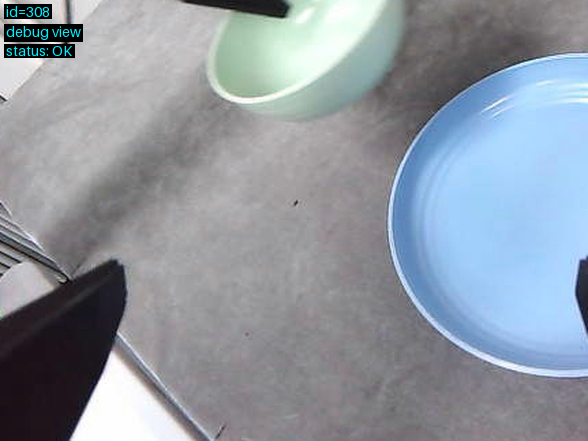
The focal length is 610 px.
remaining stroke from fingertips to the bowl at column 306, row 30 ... 340 mm
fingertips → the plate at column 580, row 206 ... 267 mm
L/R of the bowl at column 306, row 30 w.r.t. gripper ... Left
